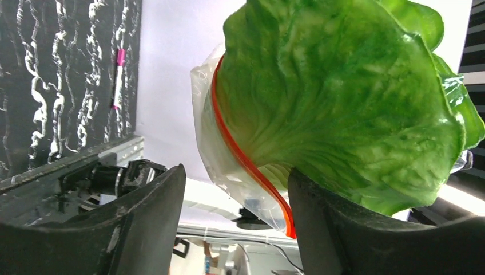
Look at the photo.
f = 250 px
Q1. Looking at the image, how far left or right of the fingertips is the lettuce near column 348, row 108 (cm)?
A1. right 5.3cm

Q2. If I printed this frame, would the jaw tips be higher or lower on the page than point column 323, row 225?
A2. higher

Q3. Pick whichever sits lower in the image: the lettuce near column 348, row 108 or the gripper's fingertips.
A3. the gripper's fingertips

